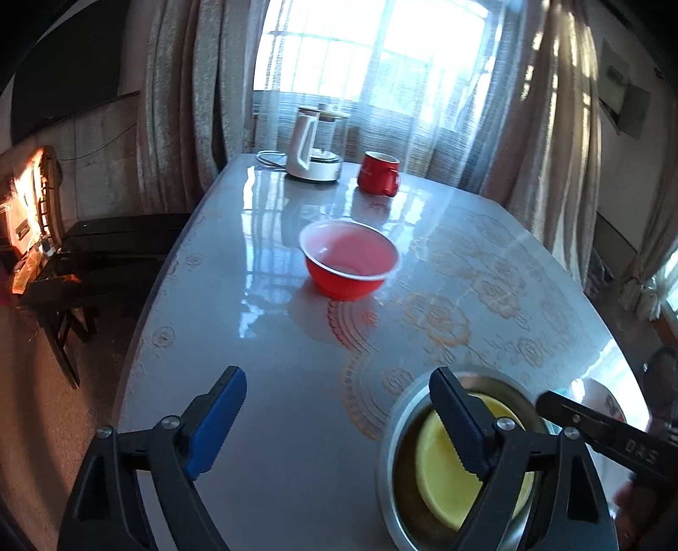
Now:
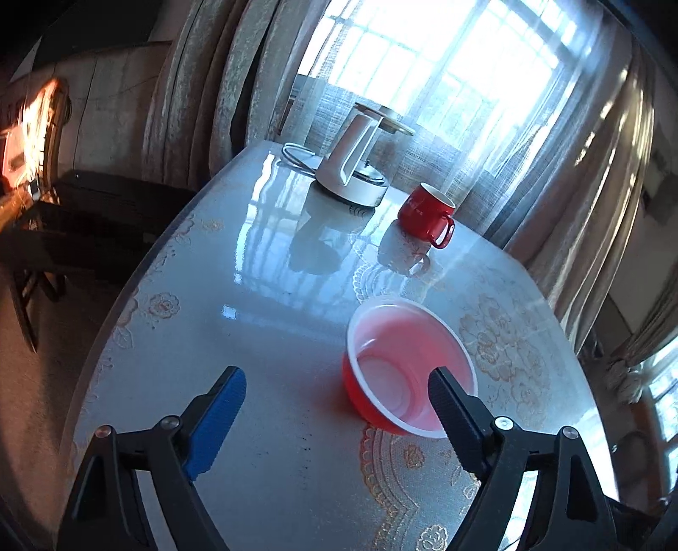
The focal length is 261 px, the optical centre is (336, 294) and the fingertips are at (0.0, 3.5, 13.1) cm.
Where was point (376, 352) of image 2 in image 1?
[336, 261]
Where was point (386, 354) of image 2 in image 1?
[344, 261]
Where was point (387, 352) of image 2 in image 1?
[344, 260]
